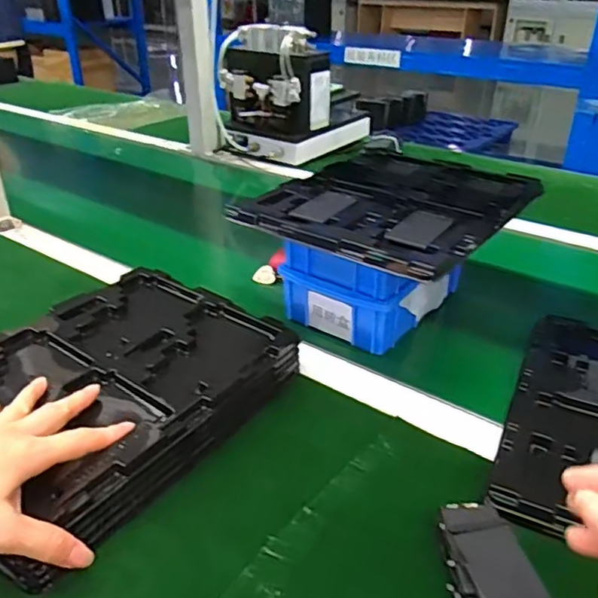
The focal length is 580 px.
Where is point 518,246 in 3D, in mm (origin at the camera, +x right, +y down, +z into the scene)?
(335, -80, 877)

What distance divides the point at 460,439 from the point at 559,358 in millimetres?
148

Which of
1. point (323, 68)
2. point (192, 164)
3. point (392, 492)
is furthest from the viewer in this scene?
point (192, 164)

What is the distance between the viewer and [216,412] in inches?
17.57

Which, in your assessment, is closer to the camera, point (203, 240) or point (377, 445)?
point (377, 445)

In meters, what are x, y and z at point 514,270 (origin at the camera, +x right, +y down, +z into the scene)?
(0.330, -0.044, 0.882)

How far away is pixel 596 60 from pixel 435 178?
2036mm

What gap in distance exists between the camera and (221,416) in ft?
1.487

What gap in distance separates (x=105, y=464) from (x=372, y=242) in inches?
10.39

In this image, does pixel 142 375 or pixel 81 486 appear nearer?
pixel 81 486

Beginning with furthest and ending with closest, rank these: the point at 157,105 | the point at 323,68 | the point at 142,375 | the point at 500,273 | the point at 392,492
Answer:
the point at 157,105 > the point at 323,68 > the point at 500,273 > the point at 142,375 > the point at 392,492

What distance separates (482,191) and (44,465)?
0.478 m

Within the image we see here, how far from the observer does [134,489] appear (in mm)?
396

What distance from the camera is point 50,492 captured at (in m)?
0.361

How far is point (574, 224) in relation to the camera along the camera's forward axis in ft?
3.126

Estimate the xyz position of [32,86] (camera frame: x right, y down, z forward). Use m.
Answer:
(-0.922, -0.733, 1.988)

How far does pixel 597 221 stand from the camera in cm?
94.1

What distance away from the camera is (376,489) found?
420mm

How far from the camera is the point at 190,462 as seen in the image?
434mm

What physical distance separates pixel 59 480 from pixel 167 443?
7.5 centimetres

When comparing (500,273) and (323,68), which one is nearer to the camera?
(500,273)

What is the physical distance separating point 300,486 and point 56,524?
0.542 feet

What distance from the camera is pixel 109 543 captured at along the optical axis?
0.378 meters
